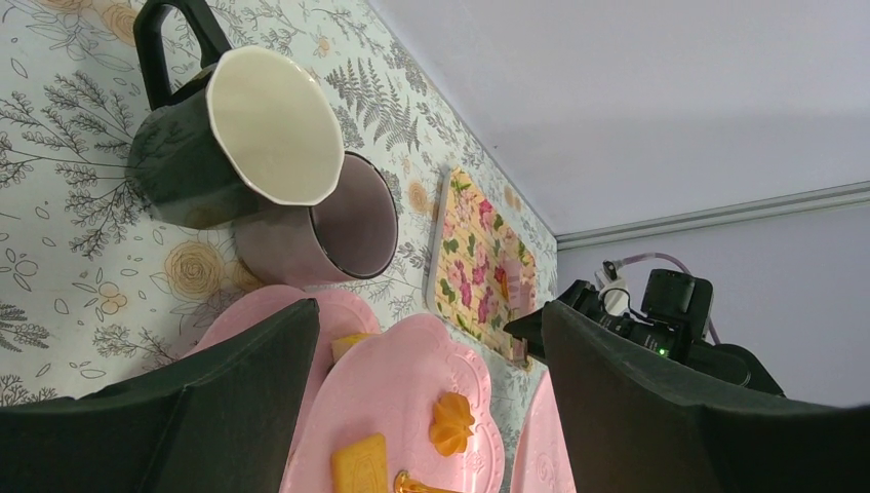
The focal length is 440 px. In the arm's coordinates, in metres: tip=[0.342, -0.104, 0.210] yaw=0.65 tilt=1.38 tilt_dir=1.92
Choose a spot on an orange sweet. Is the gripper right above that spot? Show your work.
Orange sweet: at (451, 410)
Spot straight below the gripper: (141, 345)
Gap right in the image ≈ 0.154 m
Gap up in the image ≈ -0.034 m
Image right, in the arm's axes = (cos(yaw), sin(yaw)) = (cos(0.65), sin(0.65)) = (0.796, 0.605)
Image up, in the arm's axes = (-sin(yaw), cos(yaw)) = (-0.605, 0.796)
Move = gap right × image right + gap up × image up = 0.154 × (0.796, 0.605) + (-0.034) × (-0.605, 0.796) = (0.143, 0.066) m
Target = tip + move = (0.342, -0.104) + (0.143, 0.066) = (0.485, -0.038) m
Distance to move = √(0.143² + 0.066²) = 0.157 m
Lined up (within 0.02 m)? 0.157 ≥ 0.02, so no
